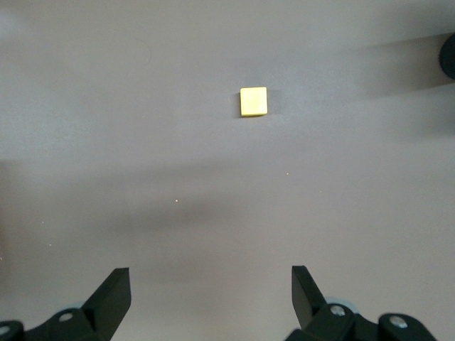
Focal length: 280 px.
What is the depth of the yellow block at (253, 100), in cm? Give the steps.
Real size ≈ 5.1 cm
Endpoints: (253, 87), (254, 115)
Size in pixels = sqrt((254 - 253)^2 + (115 - 87)^2) = 28 px
Depth = focal length * real size / size in pixels = 280 * 5.1 / 28 = 51.0 cm
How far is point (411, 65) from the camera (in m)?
0.53
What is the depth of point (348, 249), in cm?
59.1
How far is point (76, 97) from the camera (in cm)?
56.8
